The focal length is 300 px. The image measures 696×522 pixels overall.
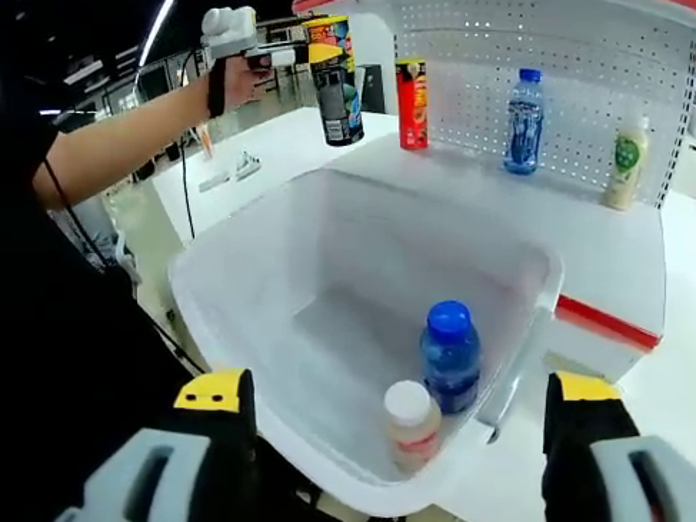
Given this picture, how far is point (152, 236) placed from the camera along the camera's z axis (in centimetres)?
252.9

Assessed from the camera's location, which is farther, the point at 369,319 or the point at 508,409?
the point at 369,319

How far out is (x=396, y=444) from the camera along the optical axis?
257 mm

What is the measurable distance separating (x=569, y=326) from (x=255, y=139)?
1.661m

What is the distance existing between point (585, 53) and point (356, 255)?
57.9 centimetres

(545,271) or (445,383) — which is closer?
(545,271)

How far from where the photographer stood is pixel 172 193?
3.968ft

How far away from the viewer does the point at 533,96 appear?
0.394m

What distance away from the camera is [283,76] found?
6070 millimetres

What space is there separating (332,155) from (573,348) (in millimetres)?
1043

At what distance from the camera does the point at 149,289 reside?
1.916m

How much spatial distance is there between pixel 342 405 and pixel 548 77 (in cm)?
68.8

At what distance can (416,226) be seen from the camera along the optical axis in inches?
15.54

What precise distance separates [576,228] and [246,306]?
1.776ft

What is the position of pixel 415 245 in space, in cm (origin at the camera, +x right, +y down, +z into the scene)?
(9.3, -2.2, 41.2)

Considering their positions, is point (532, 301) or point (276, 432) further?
point (532, 301)

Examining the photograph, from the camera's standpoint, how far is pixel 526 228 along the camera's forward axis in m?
0.385

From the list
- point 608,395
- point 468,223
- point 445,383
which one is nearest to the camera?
point 608,395

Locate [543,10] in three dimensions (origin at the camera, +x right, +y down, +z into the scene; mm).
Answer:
(341, -463, 320)

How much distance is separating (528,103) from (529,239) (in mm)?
306

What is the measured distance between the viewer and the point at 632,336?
219mm

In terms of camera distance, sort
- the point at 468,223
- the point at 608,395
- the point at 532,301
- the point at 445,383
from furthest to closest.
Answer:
the point at 468,223
the point at 445,383
the point at 532,301
the point at 608,395

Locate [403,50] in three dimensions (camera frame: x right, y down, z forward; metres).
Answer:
(0.120, -0.525, 0.613)
